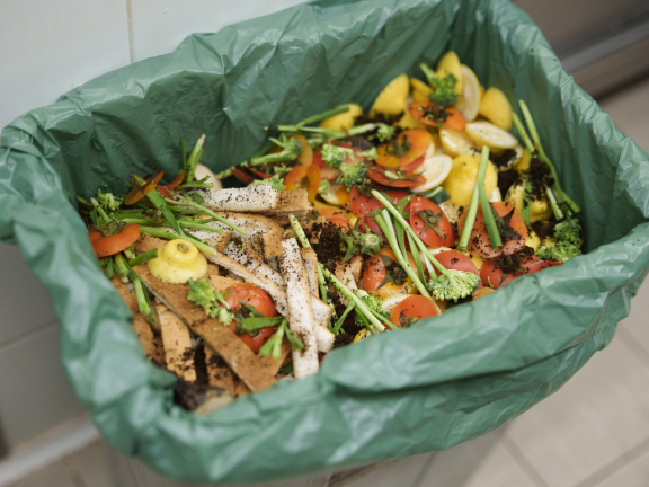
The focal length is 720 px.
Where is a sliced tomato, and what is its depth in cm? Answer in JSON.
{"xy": [483, 235], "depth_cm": 63.1}
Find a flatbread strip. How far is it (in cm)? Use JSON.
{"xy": [212, 333], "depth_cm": 52.0}
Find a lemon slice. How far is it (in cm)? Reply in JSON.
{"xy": [469, 94], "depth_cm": 71.0}
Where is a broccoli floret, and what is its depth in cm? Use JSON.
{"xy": [453, 285], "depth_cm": 58.6}
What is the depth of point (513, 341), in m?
0.492
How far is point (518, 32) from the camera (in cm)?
65.8
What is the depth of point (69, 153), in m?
0.562
